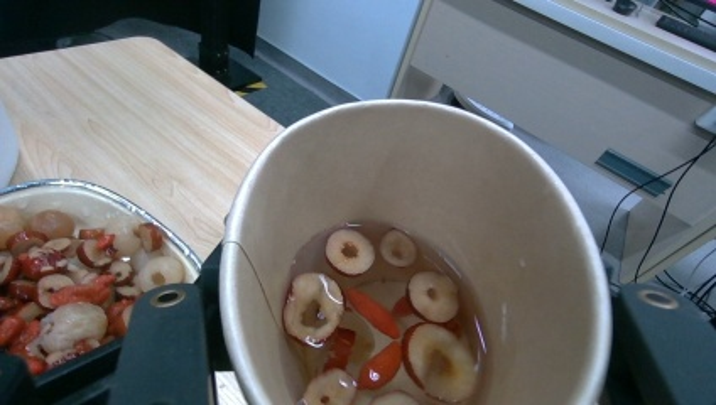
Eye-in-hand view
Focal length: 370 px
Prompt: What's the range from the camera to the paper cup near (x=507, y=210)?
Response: 9.7 cm

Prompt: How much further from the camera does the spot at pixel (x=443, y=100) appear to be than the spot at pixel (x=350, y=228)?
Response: 187.7 cm

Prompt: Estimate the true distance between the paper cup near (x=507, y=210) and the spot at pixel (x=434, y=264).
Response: 4.6 cm

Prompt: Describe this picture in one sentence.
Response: A robot's gripper camera looks down into a pale cup holding liquid with fruit slices and red berries, beside a container of more fruit on a wood-toned table, with a desk and cables in the background.

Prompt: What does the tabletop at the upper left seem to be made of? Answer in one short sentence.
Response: It seems to be made of light wood or a wood-look laminate.

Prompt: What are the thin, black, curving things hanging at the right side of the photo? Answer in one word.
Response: Cables

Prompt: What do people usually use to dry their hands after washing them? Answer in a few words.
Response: A towel

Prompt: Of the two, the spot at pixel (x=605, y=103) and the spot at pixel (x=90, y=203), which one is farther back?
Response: The spot at pixel (x=605, y=103)

